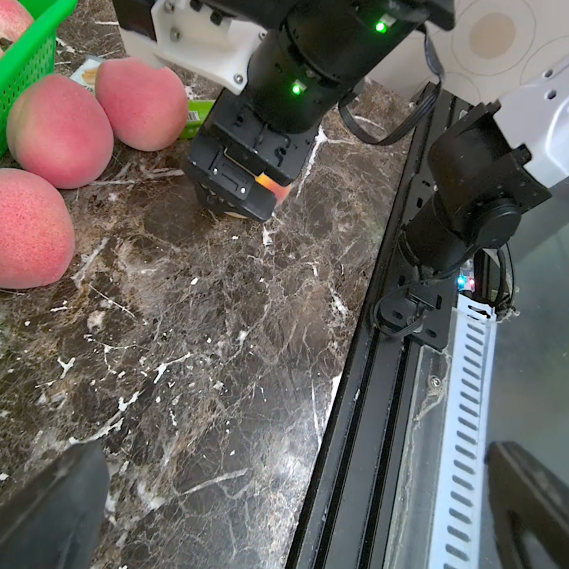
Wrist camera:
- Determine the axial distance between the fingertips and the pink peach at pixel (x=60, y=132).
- 23.0 cm.
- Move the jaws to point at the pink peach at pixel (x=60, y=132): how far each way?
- 17.2 cm left, 1.8 cm up.
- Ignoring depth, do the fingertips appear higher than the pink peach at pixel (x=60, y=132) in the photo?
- No.
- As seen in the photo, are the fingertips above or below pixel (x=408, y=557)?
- Above.
